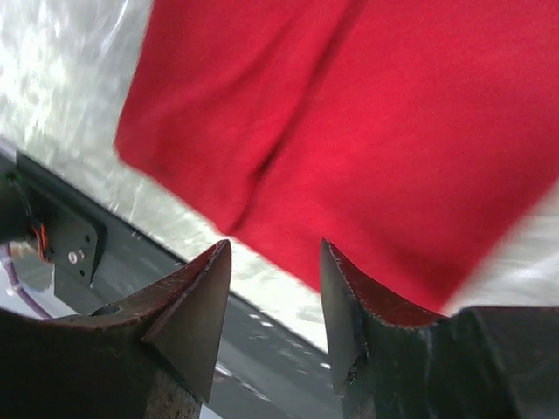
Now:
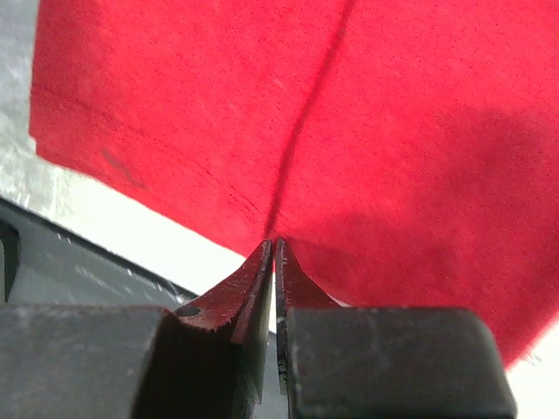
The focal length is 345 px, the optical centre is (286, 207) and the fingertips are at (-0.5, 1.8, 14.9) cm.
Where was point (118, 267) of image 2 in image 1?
[168, 258]
